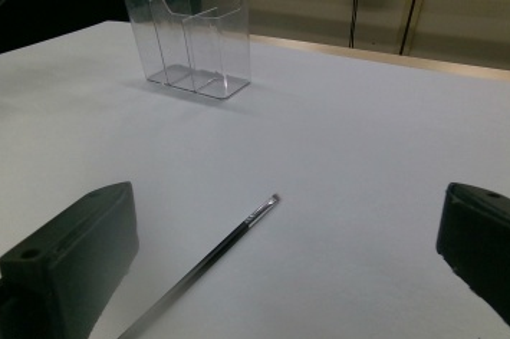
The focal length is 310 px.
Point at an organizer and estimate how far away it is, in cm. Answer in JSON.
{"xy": [190, 32], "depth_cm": 31.3}
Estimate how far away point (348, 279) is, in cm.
17.2
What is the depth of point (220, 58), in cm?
31.4
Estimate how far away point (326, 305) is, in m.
0.162
